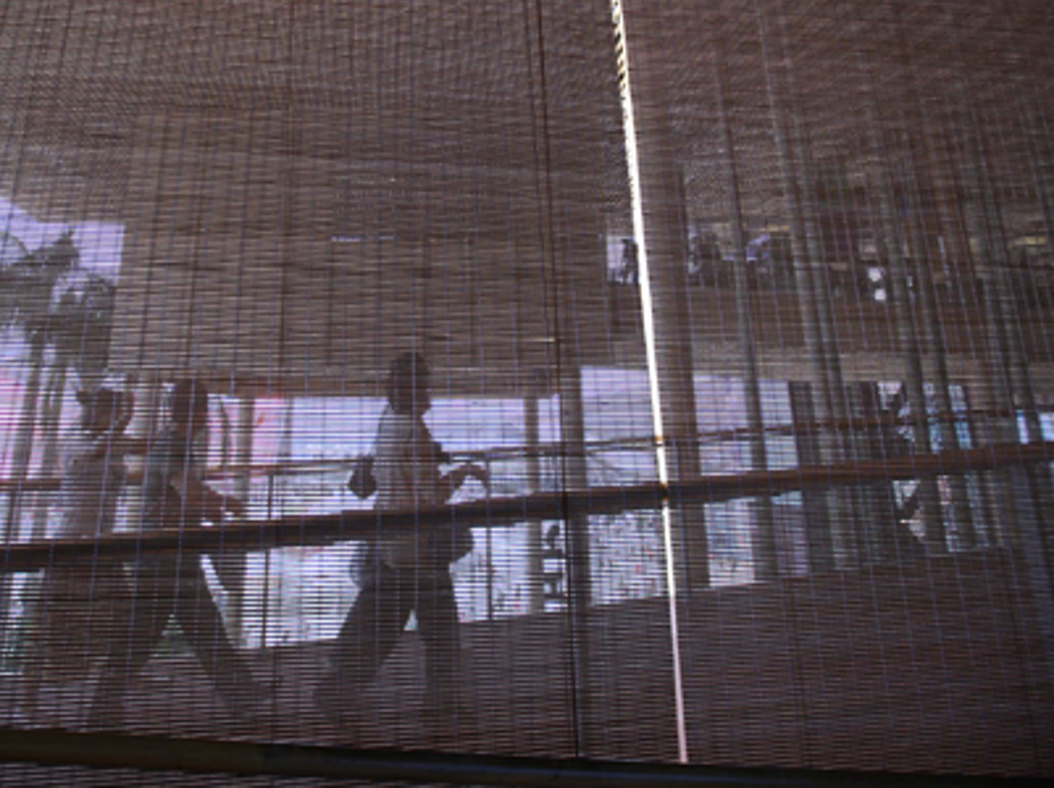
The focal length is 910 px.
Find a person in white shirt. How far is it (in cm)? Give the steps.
Location: (403, 555)
Opposite edges: (348, 718), (424, 361)
Size in the image = sqrt((424 - 348)^2 + (718 - 361)^2) = 365 px
True size: about 168.0 cm
Distance = focal length * true size / size in the image = 910 * 168.0 / 365 = 418.8 cm
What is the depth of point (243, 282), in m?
4.455
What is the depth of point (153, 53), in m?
4.807
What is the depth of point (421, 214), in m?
4.659
